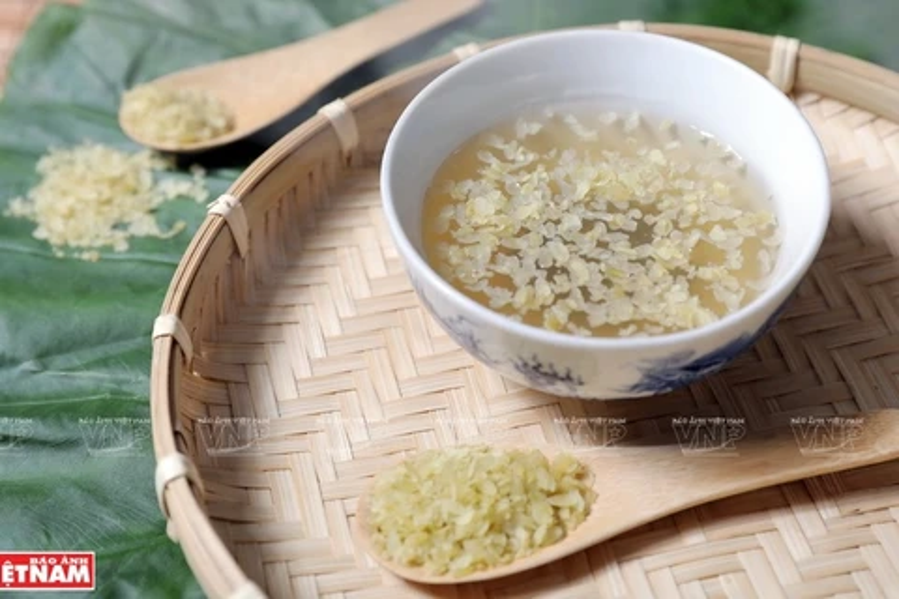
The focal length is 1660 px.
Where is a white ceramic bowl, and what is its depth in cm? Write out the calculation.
Location: (648, 87)
Edges: (383, 191), (828, 195)
Apparent size = √((828 - 383)² + (195 - 191)²) = 445 px
Actual size ≈ 12.0 cm
Depth = focal length × actual size / apparent size = 1660 × 12.0 / 445 = 44.8 cm
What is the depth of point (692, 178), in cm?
45.8
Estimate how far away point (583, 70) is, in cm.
47.0
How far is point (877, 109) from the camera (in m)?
0.490
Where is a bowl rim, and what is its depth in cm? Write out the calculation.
Location: (613, 343)
Edges: (381, 186), (826, 227)
Apparent size = √((826 - 381)² + (227 - 186)²) = 447 px
Actual size ≈ 10.8 cm
Depth = focal length × actual size / apparent size = 1660 × 10.8 / 447 = 40.1 cm
